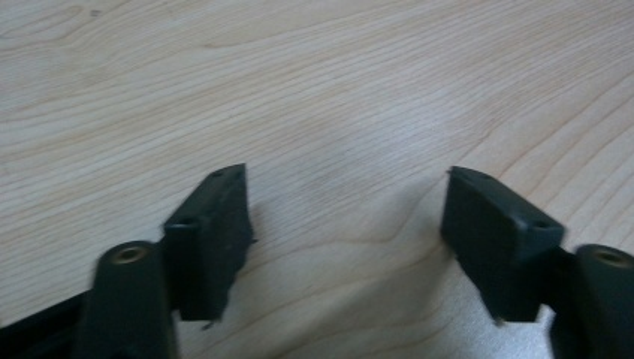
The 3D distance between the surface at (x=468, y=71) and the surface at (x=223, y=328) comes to 13.5 centimetres.
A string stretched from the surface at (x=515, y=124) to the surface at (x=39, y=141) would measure 18.0 centimetres.
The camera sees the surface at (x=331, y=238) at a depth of 10.4 centimetres.
